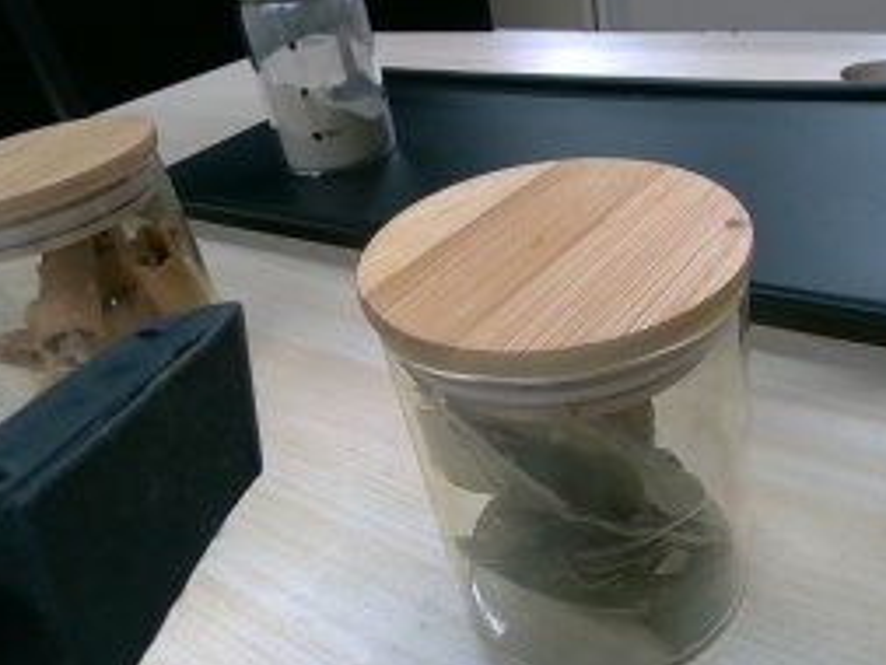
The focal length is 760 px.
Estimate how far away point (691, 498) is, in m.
0.133
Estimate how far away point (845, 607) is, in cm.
16.1
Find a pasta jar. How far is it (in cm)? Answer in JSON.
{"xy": [43, 218], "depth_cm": 19.3}
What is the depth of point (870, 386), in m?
0.216
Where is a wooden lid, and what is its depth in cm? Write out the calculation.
Pixel: (569, 264)
Edge pixels: (358, 287), (752, 251)
Size in the image = √((752 - 358)² + (287 - 251)²) = 396 px
Physical size ≈ 6.6 cm
Depth = focal length × physical size / size in the image = 760 × 6.6 / 396 = 12.7 cm
